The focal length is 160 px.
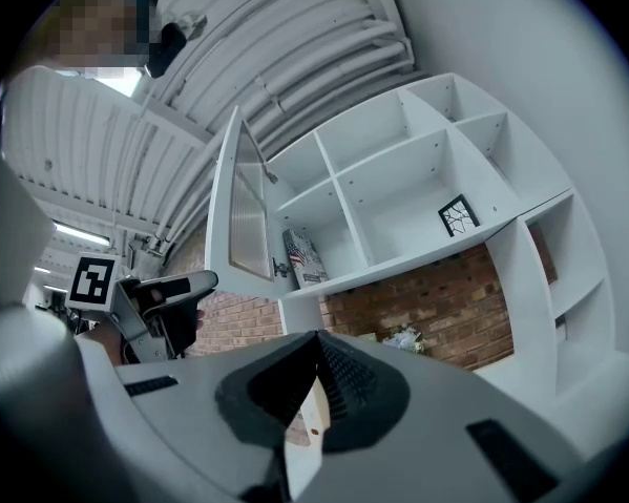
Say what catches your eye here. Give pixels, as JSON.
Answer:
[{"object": "door", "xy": [243, 217]}]

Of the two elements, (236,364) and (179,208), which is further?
(179,208)

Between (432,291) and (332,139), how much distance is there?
0.763m

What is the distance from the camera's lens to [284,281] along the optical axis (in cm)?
51.7

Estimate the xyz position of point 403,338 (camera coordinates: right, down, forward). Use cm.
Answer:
(27.4, 27.1, 41.3)

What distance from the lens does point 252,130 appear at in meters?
1.005

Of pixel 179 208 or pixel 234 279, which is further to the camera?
pixel 179 208

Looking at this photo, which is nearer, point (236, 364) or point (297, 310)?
point (236, 364)

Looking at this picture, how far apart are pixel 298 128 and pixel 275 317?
4.752ft

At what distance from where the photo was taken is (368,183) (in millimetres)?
516

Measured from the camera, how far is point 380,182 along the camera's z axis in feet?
1.694

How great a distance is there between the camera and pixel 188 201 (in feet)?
4.642

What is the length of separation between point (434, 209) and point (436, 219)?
4.4 centimetres

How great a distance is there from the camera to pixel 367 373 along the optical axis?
0.060m

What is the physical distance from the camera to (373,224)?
615 millimetres

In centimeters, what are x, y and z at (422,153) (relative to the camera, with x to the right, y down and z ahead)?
(35.3, -32.2, 40.8)

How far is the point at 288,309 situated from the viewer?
48.5cm

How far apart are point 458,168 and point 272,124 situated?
1.249m
